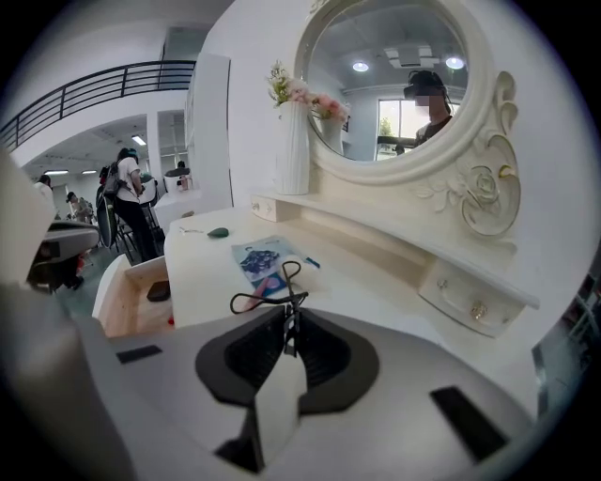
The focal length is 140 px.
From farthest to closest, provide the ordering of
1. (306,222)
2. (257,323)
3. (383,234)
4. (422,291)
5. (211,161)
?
(211,161), (306,222), (383,234), (422,291), (257,323)

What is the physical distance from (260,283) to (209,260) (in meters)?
0.128

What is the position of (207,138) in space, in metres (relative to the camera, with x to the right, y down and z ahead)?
(-0.620, -0.730, 0.795)

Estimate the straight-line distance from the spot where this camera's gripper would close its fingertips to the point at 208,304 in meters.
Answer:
0.129

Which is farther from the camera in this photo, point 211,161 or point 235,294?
point 211,161

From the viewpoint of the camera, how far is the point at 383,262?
252 mm

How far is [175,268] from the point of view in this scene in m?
0.229

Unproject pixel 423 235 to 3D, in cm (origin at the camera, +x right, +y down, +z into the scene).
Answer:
(19.4, -0.7, 16.7)

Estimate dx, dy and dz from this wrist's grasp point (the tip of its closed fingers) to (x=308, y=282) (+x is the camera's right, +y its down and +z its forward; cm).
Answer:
(2.8, 0.7, 9.0)

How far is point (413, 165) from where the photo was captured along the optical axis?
20.6cm

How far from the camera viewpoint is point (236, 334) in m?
0.064

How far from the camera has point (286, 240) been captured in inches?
12.88

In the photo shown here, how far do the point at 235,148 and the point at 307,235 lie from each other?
88.6cm

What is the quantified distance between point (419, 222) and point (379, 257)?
0.107 meters

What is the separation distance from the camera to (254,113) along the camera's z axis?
1.780 ft

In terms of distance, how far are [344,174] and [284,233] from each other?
21.1 centimetres

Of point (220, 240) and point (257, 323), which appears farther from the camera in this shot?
point (220, 240)

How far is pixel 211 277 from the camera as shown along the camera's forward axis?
0.214 metres

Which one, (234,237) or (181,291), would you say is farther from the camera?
(234,237)

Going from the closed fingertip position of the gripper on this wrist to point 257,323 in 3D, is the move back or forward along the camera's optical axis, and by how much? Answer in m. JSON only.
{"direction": "back", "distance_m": 0.028}

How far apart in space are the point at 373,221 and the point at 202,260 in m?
0.321

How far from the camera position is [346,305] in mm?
170

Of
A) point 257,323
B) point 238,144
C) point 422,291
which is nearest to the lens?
point 257,323

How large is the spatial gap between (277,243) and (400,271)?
253 millimetres

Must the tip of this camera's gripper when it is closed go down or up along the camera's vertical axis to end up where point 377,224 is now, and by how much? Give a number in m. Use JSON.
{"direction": "up", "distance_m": 0.076}

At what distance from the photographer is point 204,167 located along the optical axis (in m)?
0.875

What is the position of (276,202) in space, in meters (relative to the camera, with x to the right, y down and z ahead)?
(-0.049, -0.110, 0.402)
